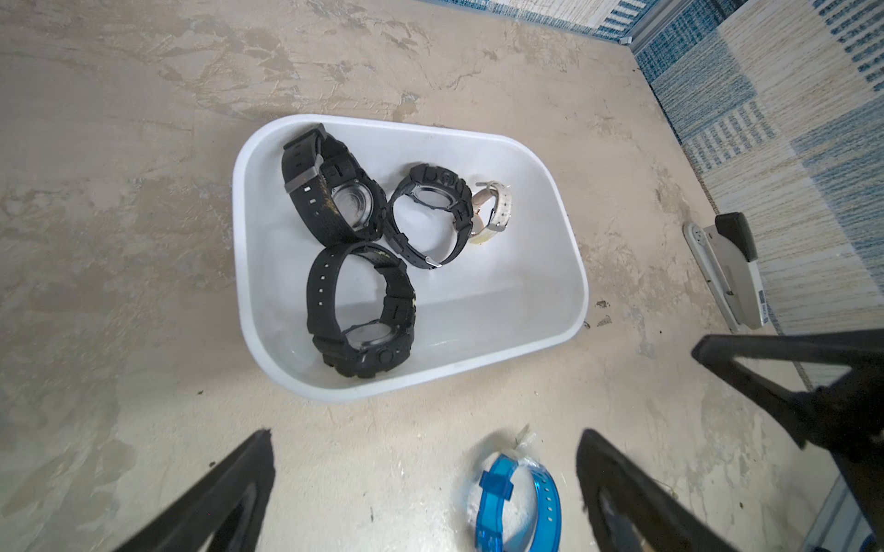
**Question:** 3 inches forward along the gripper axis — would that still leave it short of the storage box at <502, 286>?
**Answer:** yes

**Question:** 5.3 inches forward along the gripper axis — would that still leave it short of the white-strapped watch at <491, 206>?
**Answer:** yes

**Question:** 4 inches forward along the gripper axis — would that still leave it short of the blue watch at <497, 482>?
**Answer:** no

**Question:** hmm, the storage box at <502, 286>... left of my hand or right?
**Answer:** right

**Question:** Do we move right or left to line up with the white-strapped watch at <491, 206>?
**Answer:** right

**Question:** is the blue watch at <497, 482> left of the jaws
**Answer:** no

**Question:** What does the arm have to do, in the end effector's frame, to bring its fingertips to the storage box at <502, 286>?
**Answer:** 2.8 inches right, 2.3 inches down, 7.4 inches forward

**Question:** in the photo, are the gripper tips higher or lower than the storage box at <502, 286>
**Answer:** lower

